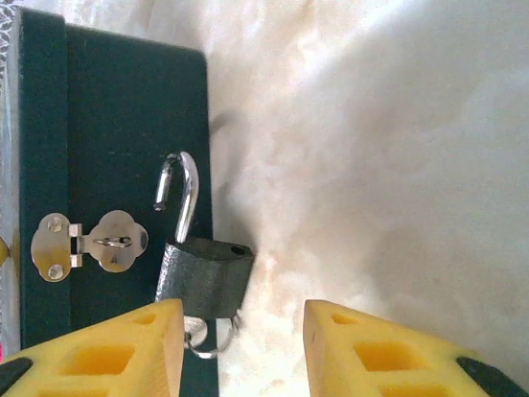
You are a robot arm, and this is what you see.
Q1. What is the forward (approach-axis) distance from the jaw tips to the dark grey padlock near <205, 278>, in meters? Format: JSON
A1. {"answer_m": 0.04}

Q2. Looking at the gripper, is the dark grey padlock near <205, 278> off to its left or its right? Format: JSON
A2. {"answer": "left"}

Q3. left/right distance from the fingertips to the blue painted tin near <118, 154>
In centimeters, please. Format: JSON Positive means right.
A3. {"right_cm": -5}

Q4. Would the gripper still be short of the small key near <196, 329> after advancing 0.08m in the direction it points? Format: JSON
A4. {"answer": false}

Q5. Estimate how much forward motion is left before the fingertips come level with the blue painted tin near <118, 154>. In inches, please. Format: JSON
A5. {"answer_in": 3}

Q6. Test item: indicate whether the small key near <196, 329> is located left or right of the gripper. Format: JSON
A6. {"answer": "left"}

